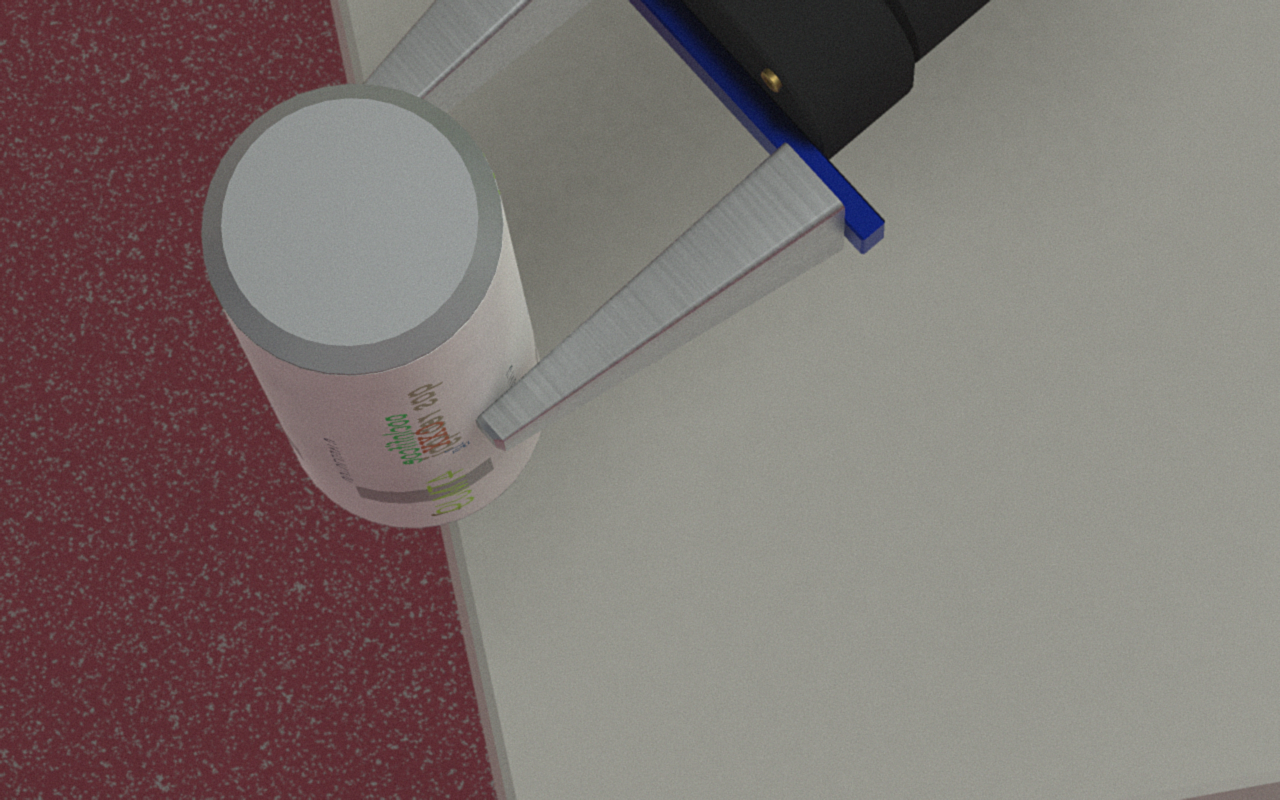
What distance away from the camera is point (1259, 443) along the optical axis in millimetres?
1013

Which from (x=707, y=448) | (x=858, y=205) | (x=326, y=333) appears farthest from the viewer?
(x=707, y=448)

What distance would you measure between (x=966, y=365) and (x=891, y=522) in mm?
48

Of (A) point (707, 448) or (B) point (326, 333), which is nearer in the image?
(B) point (326, 333)

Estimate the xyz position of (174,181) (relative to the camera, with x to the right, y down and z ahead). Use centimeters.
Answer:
(-22.1, -10.4, 203.4)

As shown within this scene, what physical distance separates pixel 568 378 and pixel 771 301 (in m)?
0.24

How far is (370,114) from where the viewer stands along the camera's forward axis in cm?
75.1

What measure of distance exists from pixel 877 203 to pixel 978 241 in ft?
0.09

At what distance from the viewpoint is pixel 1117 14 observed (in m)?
1.08

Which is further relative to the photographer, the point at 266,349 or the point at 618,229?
the point at 618,229

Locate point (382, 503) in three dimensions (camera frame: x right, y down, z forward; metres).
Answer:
(-0.051, 0.020, 0.845)

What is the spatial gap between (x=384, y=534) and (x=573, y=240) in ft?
2.95

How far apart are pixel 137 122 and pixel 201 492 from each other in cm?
21.2

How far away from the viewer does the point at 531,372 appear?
2.631ft

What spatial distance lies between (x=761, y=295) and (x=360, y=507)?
96 millimetres

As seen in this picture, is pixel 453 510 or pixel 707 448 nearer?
pixel 453 510

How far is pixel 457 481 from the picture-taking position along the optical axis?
836mm

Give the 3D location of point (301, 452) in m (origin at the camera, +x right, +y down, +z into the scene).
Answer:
(-0.066, 0.010, 0.837)

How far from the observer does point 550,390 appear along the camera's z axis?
2.627 feet

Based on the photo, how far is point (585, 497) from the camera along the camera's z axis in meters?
1.00

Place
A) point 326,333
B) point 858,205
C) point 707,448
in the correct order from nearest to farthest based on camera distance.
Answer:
point 326,333
point 858,205
point 707,448

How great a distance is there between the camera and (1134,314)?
103.2cm

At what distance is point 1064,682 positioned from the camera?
3.206ft
